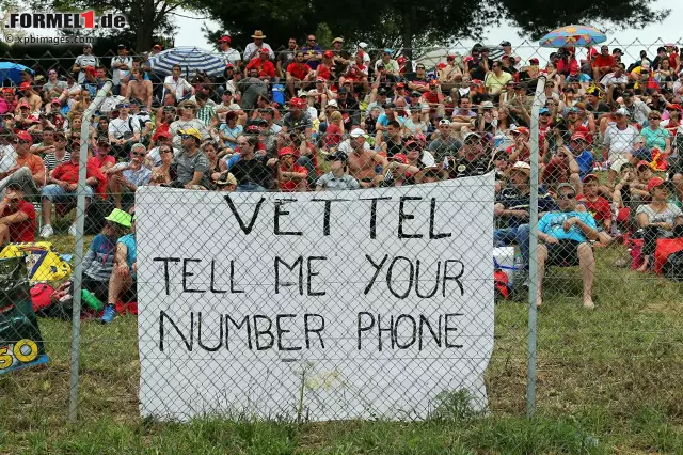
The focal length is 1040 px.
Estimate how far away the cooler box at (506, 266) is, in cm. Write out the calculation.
Opposite edges: (510, 246), (510, 287)
Real size ~ 37.4 cm
Size in pixels = 287 - 246 = 41 px
Distance from the camera = focal length * real size / size in pixels = 1040 * 37.4 / 41 = 948.7 cm
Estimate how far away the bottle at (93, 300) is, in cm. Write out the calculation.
Opposite edges: (81, 289), (101, 310)
Real size ~ 25.7 cm
Size in pixels = sqrt((101 - 81)**2 + (310 - 289)**2) = 29 px
Distance from the camera = focal length * real size / size in pixels = 1040 * 25.7 / 29 = 921.7 cm
